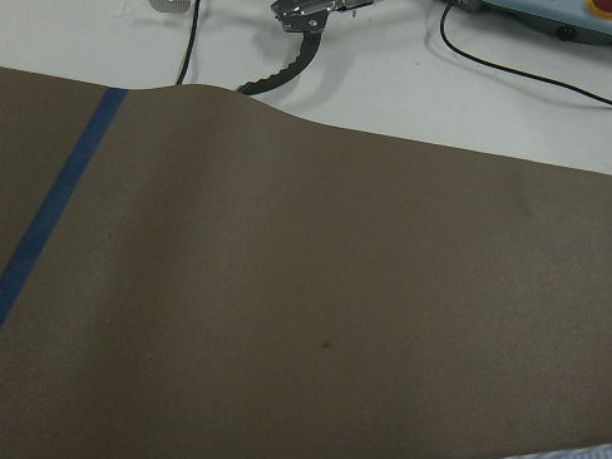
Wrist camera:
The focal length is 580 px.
depth reading for pixel column 117, row 79 - 458 mm.
farther item, pixel column 59, row 207 vs pixel column 383, row 83 - Pixel column 383, row 83.
shallower of pixel column 575, row 9 and pixel column 344, row 260 - Pixel column 344, row 260.
sensor-to-pixel column 517, row 1 distance - 499 mm.
pixel column 588, row 151 distance to camera - 438 mm.
Euclidean pixel column 383, row 83–pixel column 575, row 9 - 189 mm.
